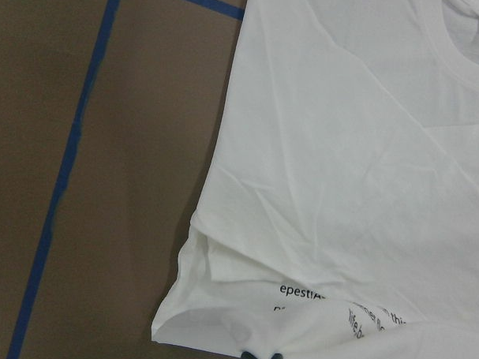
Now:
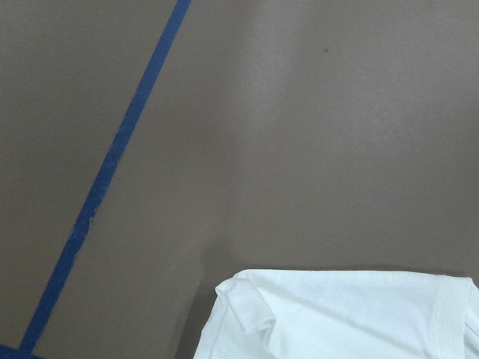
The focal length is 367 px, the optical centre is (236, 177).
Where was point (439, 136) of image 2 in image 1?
out of view
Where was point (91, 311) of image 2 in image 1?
[164, 14]
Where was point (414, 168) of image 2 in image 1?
out of view
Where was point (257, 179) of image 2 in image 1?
out of view
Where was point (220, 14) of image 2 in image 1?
out of view
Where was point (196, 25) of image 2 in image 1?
out of view
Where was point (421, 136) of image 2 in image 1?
out of view
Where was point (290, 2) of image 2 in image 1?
out of view
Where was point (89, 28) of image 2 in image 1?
out of view
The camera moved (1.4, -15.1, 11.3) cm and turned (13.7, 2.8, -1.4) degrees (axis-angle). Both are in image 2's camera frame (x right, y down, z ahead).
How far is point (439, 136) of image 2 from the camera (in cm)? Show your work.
Same point in image 1: out of view, so can't triangulate
Depth ≈ 30.6 cm
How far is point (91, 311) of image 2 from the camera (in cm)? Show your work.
Same point in image 1: (164, 14)
Lens distortion: small
Corrected for the turn = (164, 14) rotated by (-13.7, -2.8, 1.4) degrees = (154, 108)
Shift in y = 108 - 311 = -203 px
Pixels from centre = 108 - 177 = -69 px
Depth = (focal length · move down - pixels from centre · move ahead) / shift = (367 · (-15.1) - (-69) · 11.3) / (-203) = (-5541.7 - (-779.7)) / (-203) = -4762 / (-203) = 23.5 cm
